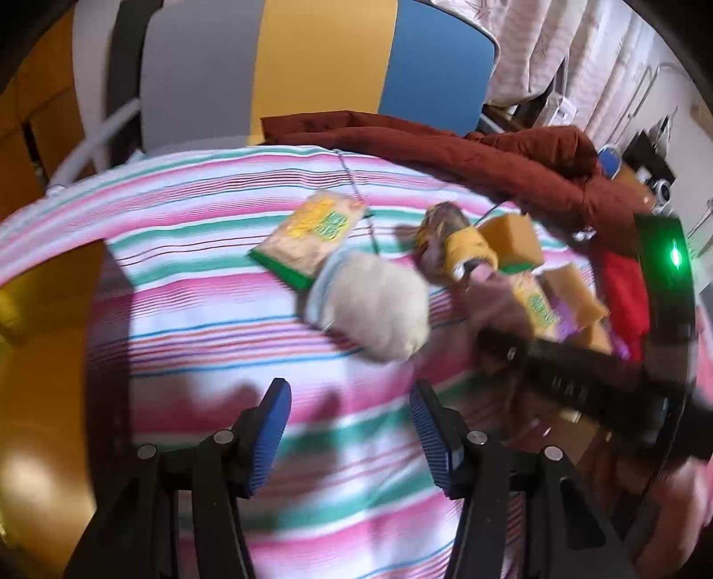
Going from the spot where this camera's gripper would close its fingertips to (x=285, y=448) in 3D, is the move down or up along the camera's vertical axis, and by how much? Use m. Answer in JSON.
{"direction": "down", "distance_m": 0.045}

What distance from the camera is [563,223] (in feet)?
1.16

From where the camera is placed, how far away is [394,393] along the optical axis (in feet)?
0.55

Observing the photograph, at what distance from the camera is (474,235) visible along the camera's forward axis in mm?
203

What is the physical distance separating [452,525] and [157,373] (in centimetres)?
21.5

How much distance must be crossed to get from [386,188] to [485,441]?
275 mm

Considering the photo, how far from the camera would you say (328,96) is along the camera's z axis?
0.62m

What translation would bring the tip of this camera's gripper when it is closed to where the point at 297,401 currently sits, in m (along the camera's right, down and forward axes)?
(-0.031, 0.021, 0.026)

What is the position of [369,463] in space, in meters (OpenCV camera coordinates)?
(0.012, 0.093, 0.147)

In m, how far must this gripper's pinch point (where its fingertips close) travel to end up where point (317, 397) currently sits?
0.04

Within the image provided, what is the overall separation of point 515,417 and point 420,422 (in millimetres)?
123

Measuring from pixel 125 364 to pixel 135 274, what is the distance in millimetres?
79

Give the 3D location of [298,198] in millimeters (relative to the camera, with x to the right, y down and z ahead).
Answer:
(-51, -110, 250)

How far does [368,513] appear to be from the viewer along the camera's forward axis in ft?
0.42

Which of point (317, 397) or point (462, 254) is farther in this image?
point (462, 254)

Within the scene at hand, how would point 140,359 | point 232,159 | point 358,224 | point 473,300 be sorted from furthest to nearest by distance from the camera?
point 232,159, point 358,224, point 473,300, point 140,359

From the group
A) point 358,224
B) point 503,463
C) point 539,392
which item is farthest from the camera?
point 358,224

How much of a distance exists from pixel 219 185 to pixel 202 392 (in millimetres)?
210

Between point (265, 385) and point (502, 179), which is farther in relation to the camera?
point (502, 179)

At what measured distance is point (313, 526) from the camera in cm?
11.8

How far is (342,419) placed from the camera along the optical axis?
160mm

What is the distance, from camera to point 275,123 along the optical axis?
1.254 feet

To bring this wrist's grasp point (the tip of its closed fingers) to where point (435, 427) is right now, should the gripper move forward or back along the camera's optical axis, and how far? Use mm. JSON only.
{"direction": "back", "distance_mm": 48}

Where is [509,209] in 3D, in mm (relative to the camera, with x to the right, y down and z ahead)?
(223, -142, 318)

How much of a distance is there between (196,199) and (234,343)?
165 mm

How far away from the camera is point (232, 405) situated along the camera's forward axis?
14.6cm

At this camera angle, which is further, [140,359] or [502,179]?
[502,179]
